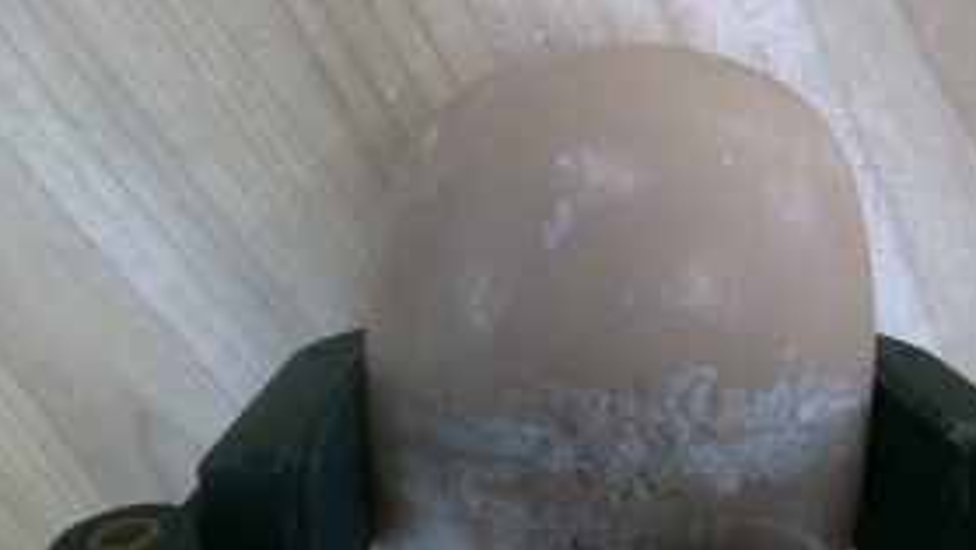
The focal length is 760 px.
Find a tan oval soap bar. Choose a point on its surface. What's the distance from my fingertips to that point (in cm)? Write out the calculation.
Where the fingertips would meet: at (622, 404), depth ≈ 11.2 cm
Tan oval soap bar: at (620, 317), depth ≈ 6.9 cm
Forward = object depth − fingertip depth = 6.9 − 11.2 = -4.3 cm
Right of the fingertips ≈ -0.3 cm
Down from the fingertips ≈ -1.0 cm
Total distance = √(forward² + right² + down²) = √((-4.3)² + (-0.3)² + (-1.0)²) = 4.4 cm
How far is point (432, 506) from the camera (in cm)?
8.0
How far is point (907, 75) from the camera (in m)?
0.093
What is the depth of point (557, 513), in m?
0.076
